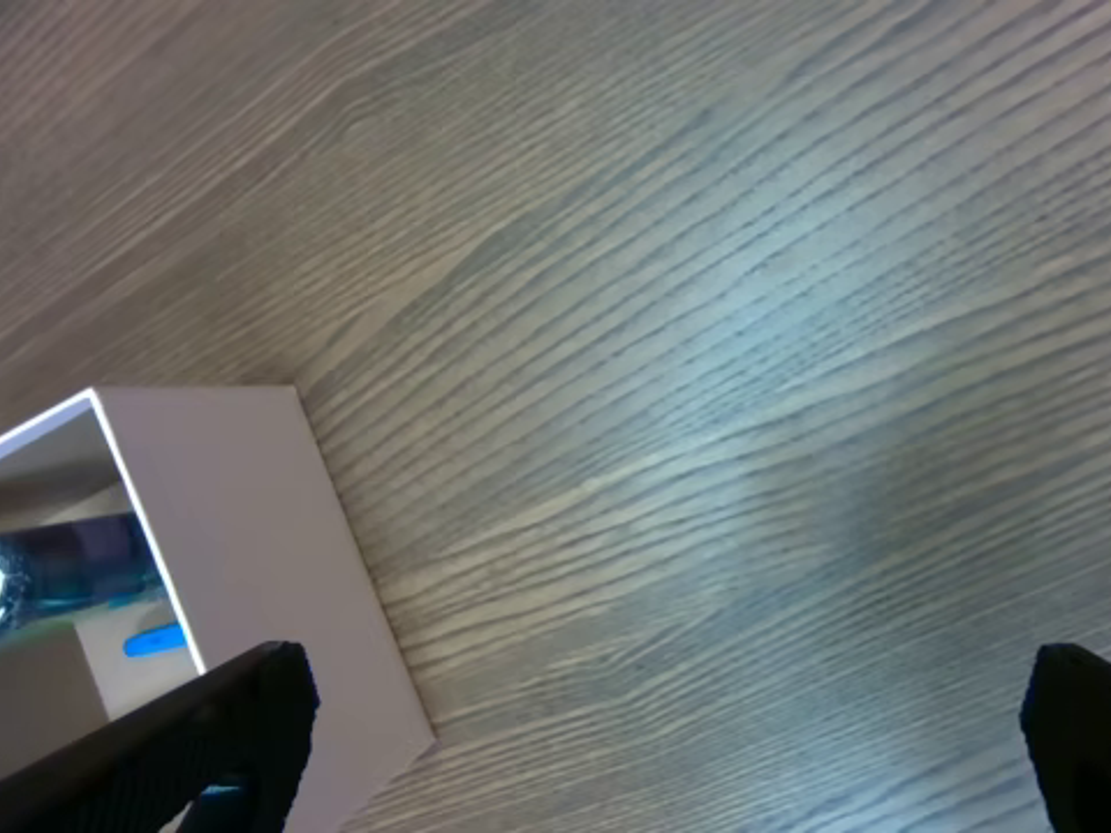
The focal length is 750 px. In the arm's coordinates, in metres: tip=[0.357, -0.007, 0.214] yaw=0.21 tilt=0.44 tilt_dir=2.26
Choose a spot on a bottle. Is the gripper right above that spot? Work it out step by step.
Bottle: pixel (12, 579)
Where the gripper would land: (772, 477)
Gap right in the picture ≈ -0.284 m
Gap up in the picture ≈ -0.040 m
Picture right, in the arm's axes = (cos(yaw), sin(yaw)) = (cos(0.21), sin(0.21)) = (0.978, 0.208)
Picture up, in the arm's axes = (-sin(yaw), cos(yaw)) = (-0.208, 0.978)
Move = gap right × picture right + gap up × picture up = -0.284 × (0.978, 0.208) + (-0.040) × (-0.208, 0.978) = (-0.269, -0.098) m
Goal = tip + move = (0.357, -0.007) + (-0.269, -0.098) = (0.088, -0.105) m
Distance to move = √((-0.269)² + (-0.098)²) = 0.286 m
Lined up (within 0.02 m)? 0.286 ≥ 0.02, so no
